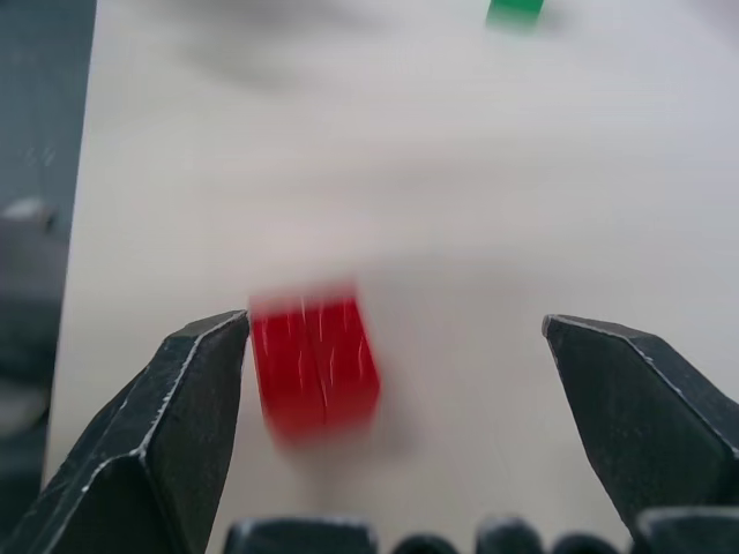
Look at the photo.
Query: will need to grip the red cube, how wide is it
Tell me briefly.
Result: About 31 mm.
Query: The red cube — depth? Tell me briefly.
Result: Its depth is about 121 mm.
